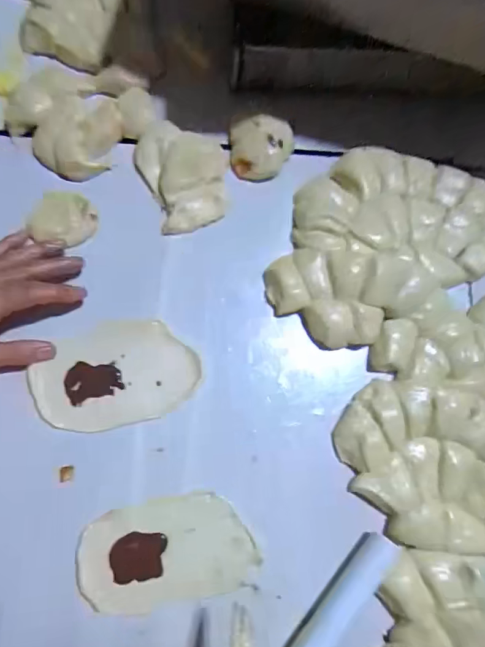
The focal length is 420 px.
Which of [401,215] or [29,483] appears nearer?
[29,483]

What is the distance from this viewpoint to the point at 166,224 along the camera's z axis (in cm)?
41.4

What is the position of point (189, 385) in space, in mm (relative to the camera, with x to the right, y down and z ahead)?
(-51, 59, 374)

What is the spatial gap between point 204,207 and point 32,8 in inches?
10.69

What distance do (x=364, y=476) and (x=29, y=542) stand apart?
1.064 feet

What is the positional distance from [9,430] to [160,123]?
335 mm

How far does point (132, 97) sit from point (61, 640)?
512 mm

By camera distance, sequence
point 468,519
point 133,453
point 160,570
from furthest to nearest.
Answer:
point 133,453 > point 468,519 > point 160,570

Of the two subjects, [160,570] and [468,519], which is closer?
[160,570]

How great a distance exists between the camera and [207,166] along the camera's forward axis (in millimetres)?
430

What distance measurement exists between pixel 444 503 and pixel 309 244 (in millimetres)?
257

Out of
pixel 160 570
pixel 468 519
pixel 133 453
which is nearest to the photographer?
pixel 160 570

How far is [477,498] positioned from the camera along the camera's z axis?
37.4 cm

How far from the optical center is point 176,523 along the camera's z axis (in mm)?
342

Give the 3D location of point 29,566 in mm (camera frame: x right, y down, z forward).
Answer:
(-209, 236, 361)

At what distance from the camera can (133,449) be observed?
1.391 feet

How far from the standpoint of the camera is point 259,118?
0.44m

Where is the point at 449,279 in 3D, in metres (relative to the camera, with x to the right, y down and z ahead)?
(0.191, -0.037, 0.438)

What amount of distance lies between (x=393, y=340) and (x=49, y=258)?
31.7 cm

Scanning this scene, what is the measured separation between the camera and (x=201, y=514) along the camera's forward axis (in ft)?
1.14

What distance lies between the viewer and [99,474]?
411 millimetres

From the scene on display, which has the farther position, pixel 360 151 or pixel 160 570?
pixel 360 151

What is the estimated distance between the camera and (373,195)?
17.47 inches
